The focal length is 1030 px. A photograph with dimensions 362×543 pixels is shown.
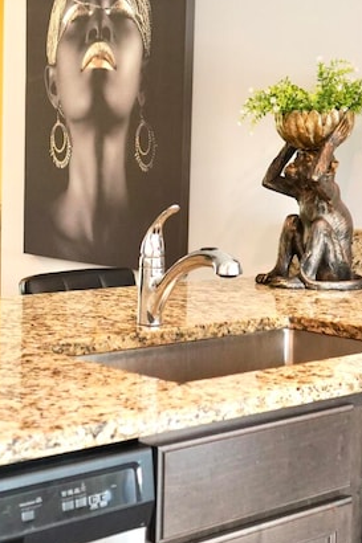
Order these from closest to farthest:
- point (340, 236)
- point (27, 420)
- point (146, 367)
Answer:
point (27, 420) → point (146, 367) → point (340, 236)

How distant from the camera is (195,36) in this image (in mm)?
3523

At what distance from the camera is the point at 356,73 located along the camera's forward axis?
10.0ft

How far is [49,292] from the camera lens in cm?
293

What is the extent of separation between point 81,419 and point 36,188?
2.81 m

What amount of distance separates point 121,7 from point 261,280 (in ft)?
4.23

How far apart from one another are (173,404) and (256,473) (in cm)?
23

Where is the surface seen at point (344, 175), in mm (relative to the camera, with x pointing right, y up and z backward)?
(490, 291, -3135)

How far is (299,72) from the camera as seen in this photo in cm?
322

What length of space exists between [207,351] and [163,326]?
0.13 metres

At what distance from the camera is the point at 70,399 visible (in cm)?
152

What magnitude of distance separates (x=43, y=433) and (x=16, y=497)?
88 millimetres

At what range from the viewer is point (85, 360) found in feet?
6.85

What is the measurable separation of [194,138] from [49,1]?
0.93m

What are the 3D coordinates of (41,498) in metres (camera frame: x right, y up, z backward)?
(-0.18, -0.30, -1.35)

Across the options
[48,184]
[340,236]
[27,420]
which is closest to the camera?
[27,420]

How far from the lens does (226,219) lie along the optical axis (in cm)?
349

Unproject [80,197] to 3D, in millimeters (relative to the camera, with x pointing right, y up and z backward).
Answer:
(-388, 283, -3927)

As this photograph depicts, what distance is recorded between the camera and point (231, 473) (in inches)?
63.8

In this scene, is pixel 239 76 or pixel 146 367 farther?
pixel 239 76

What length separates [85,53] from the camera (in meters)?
3.87

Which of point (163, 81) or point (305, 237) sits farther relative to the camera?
point (163, 81)

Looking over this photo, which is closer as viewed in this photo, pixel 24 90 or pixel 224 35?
pixel 224 35
